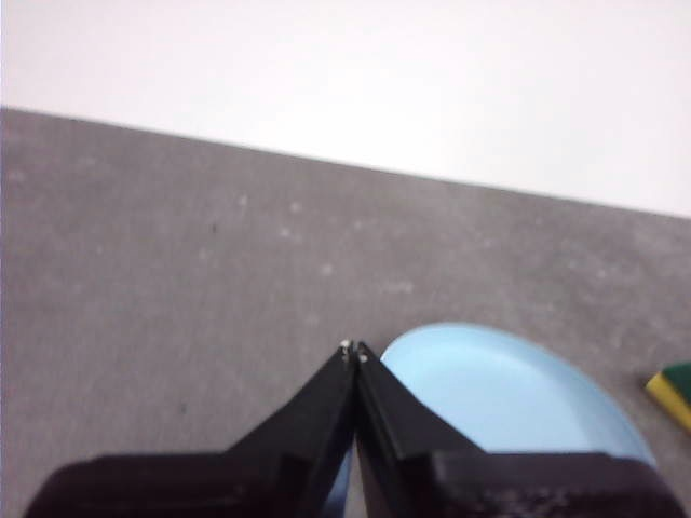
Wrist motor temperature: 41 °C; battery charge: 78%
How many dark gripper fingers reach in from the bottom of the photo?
Two gripper fingers reach in from the bottom.

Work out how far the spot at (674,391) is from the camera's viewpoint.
42.8 cm

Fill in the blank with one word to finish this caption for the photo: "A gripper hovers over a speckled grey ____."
Countertop

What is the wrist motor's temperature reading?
The wrist motor's temperature reads 41 °C.

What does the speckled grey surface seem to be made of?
It seems to be made of stone or a stone-look laminate.

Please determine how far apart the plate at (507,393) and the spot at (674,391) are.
15.8 cm

